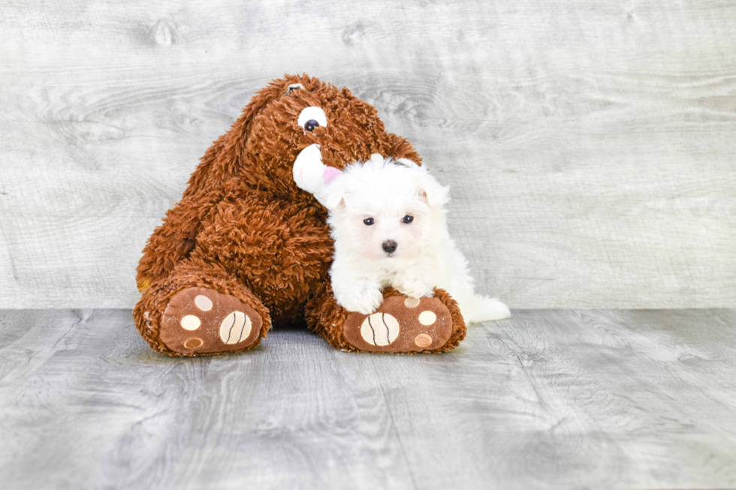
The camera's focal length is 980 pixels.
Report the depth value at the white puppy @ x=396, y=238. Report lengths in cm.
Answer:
Approx. 105.1 centimeters
